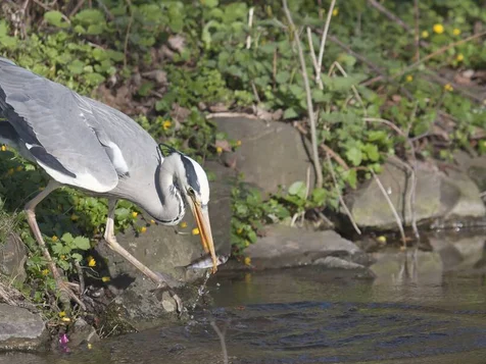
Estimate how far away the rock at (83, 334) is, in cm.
1212.5
